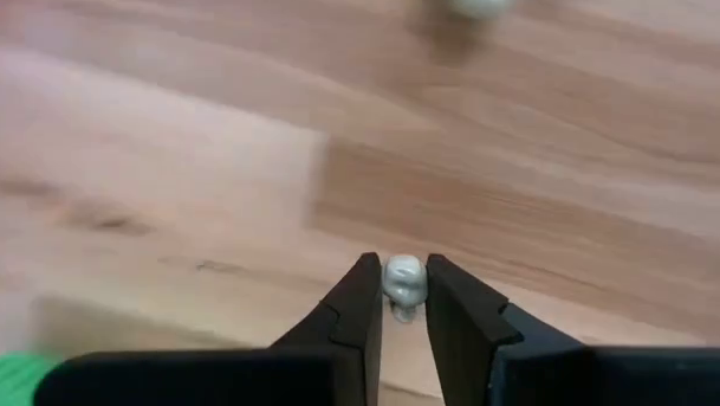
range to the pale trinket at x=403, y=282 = 10.1 cm
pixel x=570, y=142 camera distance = 10.6 cm
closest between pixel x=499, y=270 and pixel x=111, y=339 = pixel x=499, y=270
